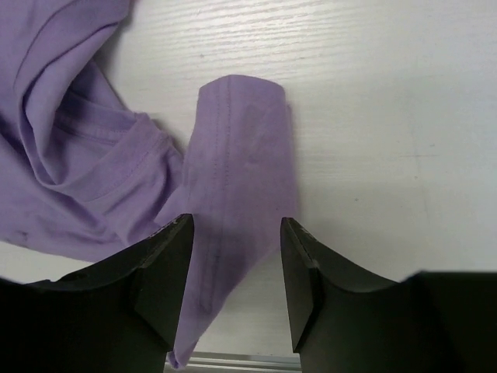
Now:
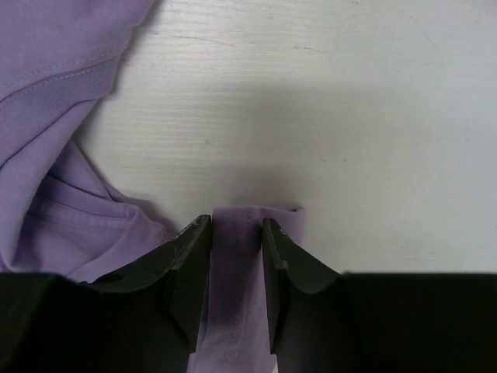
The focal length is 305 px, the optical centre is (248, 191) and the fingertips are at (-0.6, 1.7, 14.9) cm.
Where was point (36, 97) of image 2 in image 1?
[70, 18]
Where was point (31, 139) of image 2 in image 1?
[65, 53]
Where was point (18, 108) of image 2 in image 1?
[58, 27]
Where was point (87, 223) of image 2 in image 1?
[106, 137]
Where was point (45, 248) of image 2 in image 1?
[72, 157]
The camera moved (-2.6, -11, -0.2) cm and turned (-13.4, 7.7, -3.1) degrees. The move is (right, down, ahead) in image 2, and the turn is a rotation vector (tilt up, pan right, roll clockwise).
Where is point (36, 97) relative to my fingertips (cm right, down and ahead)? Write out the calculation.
Match in image 1: (70, 18)
Lens distortion: small
Corrected for the turn = (70, 18) rotated by (13.4, -7.7, 3.1) degrees = (-21, -136)
Parallax in y = -136 - 97 = -233 px
Pixels from centre = -136 - 191 = -327 px
Depth = (focal length × move down - pixels from centre × move ahead) / parallax = (305 × (-11) - (-327) × (-0.2)) / (-233) = (-3355 - 65.4) / (-233) = -3420.4 / (-233) = 14.7 cm
Right of the camera ≈ -10.4 cm
Down from the camera ≈ -4.6 cm
Offset = (right, down, depth) - fingertips = (-10.4, -4.6, 14.7) - (-0.6, 1.7, 14.9) = (-9.8, -6.3, -0.2) cm
Is that point where the fingertips would close? no
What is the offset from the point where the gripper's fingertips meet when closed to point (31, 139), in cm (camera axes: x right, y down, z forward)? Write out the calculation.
Match in image 1: (65, 53)
Lens distortion: small
Corrected for the turn = (65, 53) rotated by (13.4, -7.7, 3.1) degrees = (-22, -82)
Parallax in y = -82 - 139 = -221 px
Pixels from centre = -82 - 191 = -273 px
Depth = (focal length × move down - pixels from centre × move ahead) / parallax = (305 × (-11) - (-273) × (-0.2)) / (-221) = (-3355 - 54.6) / (-221) = -3409.6 / (-221) = 15.4 cm
Right of the camera = (x - centre x) × depth / focal length = (31 - 248) × 15.4 / 305 = -11.0 cm
Down from the camera = (y - centre y) × depth / focal length = (139 - 191) × 15.4 / 305 = -2.6 cm
Offset = (right, down, depth) - fingertips = (-11.0, -2.6, 15.4) - (-0.6, 1.7, 14.9) = (-10.4, -4.3, 0.5) cm
Is that point where the fingertips would close? no
